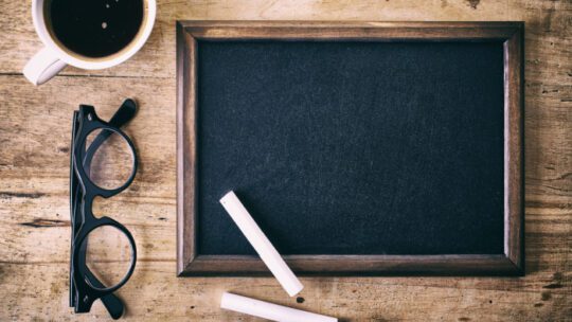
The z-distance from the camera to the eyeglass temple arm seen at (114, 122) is 44 cm.
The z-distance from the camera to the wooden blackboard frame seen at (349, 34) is 44 cm.
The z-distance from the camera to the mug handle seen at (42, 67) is 41 cm.
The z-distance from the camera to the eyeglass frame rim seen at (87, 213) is 42 cm.
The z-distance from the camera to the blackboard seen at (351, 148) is 44 cm.
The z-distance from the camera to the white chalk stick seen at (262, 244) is 43 cm.
